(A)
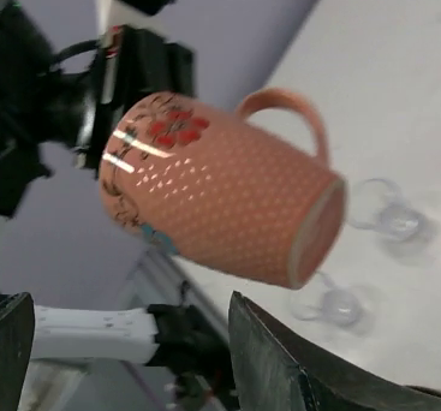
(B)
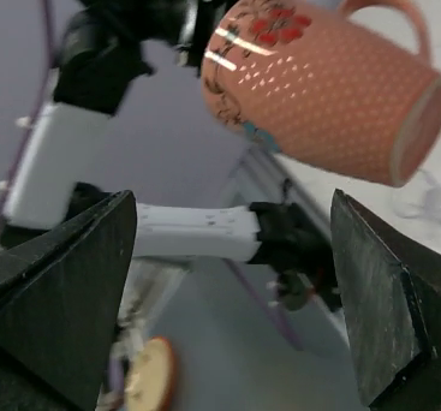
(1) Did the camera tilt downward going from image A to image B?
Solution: yes
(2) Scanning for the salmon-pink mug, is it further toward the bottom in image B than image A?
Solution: no
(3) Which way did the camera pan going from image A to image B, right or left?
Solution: left
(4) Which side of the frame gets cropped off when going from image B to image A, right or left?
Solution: left
